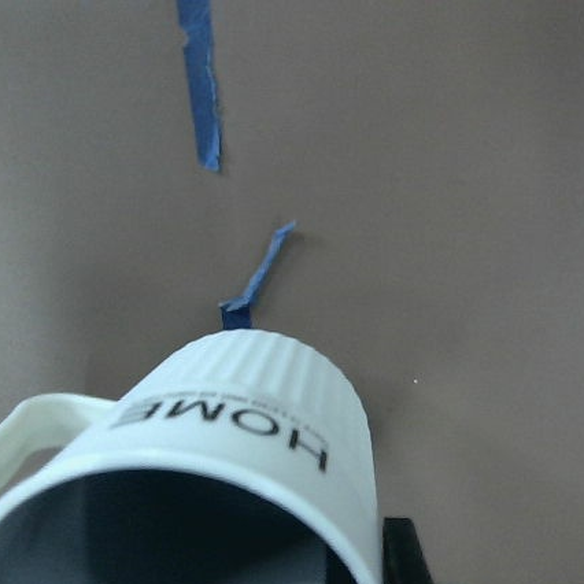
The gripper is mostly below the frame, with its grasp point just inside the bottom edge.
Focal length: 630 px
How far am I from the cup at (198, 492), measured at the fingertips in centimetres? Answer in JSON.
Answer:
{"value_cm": 7.1}
